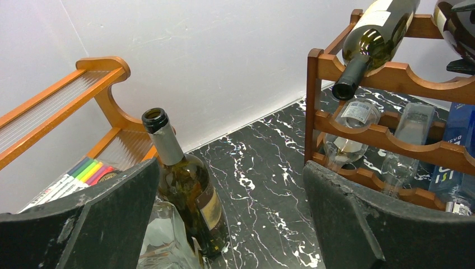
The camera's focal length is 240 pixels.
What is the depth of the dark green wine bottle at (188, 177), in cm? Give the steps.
Real size ≈ 6.8 cm
Edges: (162, 196), (204, 167)
Apparent size = √((204 - 162)² + (196 - 167)²) = 51 px
Distance from the camera = focal length · real size / apparent size = 240 · 6.8 / 51 = 32.0 cm
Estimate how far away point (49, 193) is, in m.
0.373
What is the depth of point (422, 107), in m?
0.524
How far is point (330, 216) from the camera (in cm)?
10.9
